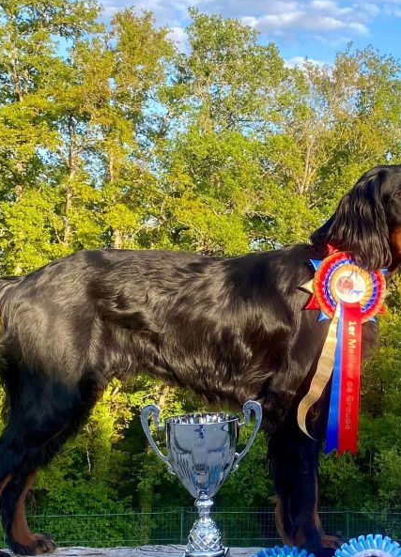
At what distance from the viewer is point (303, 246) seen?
12.3 ft

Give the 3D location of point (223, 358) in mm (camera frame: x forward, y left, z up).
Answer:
(3586, -111, -379)

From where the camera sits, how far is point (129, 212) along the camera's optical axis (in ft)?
58.1

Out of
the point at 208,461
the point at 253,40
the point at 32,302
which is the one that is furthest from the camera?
the point at 253,40

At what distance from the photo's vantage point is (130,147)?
62.4 ft

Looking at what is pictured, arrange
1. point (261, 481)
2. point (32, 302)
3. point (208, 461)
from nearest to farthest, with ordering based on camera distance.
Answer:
point (208, 461), point (32, 302), point (261, 481)

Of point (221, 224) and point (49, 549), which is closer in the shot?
point (49, 549)

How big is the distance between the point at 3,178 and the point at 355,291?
16.5 meters

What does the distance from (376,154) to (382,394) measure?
6997mm

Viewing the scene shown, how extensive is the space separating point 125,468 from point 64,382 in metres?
14.8

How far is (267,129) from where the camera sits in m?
22.9

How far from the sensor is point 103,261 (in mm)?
3652

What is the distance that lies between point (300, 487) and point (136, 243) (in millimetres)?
15721

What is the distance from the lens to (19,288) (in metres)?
3.51

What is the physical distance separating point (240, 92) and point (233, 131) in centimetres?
267

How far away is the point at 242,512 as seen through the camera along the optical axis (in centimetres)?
1418

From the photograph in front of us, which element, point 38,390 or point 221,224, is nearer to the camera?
point 38,390

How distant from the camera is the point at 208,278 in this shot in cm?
369

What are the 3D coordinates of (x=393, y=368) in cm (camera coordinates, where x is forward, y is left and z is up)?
(1851, -468, -220)

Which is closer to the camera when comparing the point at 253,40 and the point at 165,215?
the point at 165,215

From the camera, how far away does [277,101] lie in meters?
23.2

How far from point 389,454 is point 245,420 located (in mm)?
13965

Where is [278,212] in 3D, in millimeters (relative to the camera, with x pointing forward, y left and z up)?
(20118, -2035, 1705)
